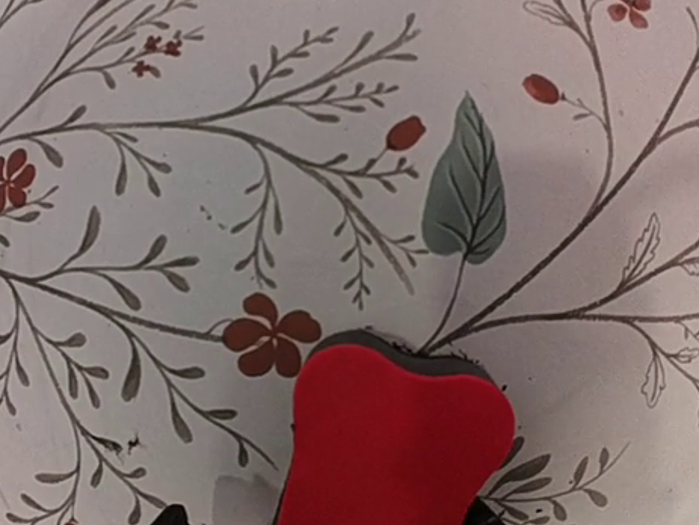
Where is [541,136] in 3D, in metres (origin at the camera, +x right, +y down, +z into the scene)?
(0.039, -0.026, 0.098)

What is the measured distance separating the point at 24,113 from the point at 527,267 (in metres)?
0.122

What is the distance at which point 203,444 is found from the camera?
0.342 ft

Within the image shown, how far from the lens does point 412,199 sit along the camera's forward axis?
0.100 m

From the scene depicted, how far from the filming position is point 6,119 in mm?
106

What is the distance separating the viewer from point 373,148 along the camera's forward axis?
101 mm

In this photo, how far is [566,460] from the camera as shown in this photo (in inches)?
3.90

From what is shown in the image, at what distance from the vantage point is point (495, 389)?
81 millimetres

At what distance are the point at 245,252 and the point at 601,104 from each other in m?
0.081

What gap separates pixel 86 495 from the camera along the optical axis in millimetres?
107

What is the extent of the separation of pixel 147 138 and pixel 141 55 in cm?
2.0

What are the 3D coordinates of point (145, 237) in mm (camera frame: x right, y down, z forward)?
(-43, -5, 104)

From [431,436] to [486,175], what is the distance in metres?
0.051

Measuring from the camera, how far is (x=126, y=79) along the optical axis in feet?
0.341

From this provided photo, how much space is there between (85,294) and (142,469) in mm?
42

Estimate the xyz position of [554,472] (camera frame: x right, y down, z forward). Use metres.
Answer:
(0.045, 0.045, 0.099)

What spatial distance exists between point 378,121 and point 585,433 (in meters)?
0.079

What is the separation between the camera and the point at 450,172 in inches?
3.93
